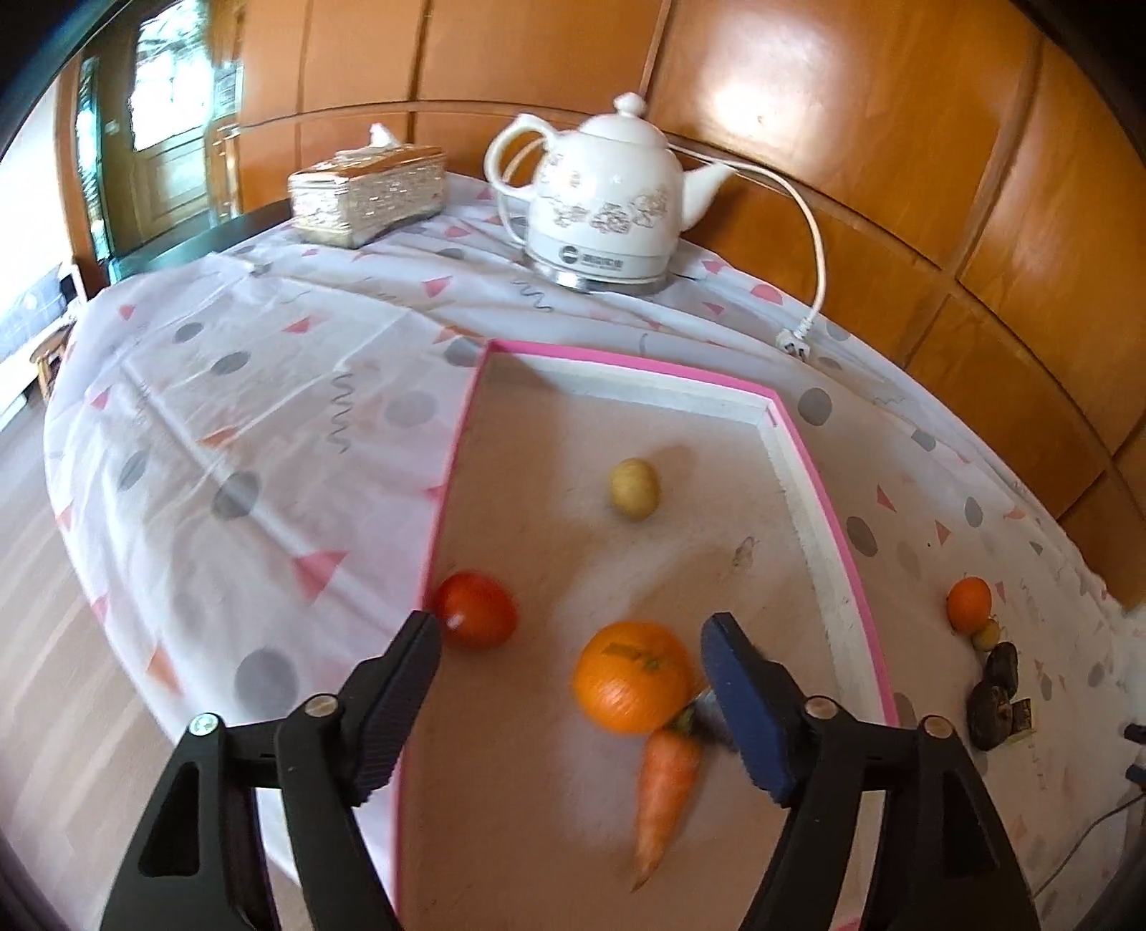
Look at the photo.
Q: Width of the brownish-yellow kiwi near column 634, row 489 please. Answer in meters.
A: approximately 0.024 m
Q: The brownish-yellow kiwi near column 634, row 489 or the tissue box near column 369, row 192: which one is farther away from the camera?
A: the tissue box
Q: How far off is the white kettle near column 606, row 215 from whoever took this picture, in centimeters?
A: approximately 31.4 cm
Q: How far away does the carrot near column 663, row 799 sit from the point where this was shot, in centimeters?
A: approximately 11.8 cm
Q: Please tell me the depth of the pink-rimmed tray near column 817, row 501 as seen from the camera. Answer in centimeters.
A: approximately 20.9 cm
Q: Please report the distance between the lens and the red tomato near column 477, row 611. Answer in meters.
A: approximately 0.143 m
